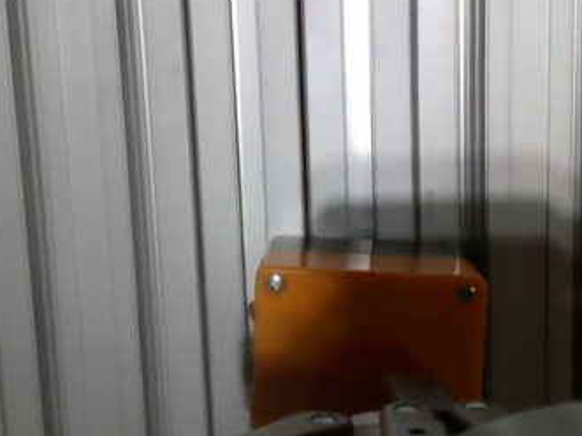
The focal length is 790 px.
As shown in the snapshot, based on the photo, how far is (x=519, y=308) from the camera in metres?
0.329

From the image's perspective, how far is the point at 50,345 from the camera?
34.0 centimetres

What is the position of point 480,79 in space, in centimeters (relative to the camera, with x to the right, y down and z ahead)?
(7.5, -5.5, 31.6)

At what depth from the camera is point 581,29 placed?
312 mm

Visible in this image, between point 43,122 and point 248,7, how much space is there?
0.096 meters

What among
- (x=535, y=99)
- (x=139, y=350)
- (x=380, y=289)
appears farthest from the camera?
(x=139, y=350)

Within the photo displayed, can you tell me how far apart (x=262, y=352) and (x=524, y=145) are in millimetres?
136

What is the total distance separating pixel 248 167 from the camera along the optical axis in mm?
325

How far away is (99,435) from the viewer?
0.345 m

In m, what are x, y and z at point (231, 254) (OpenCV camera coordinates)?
(-0.025, 0.015, 0.331)

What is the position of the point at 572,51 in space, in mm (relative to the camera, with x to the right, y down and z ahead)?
(110, -65, 313)

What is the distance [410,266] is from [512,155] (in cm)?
7.8

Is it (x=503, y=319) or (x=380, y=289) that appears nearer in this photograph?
(x=380, y=289)

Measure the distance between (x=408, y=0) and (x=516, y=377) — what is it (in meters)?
0.160

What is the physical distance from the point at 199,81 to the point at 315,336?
0.118 meters

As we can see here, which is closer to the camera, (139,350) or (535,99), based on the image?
(535,99)

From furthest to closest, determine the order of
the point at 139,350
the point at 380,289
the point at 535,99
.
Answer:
the point at 139,350
the point at 535,99
the point at 380,289

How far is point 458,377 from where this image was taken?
10.51 inches

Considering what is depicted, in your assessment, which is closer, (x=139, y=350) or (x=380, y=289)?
(x=380, y=289)

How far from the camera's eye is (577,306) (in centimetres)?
32.8

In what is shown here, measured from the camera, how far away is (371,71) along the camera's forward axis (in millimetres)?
317

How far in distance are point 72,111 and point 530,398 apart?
22.3 centimetres

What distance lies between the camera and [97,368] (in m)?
0.340
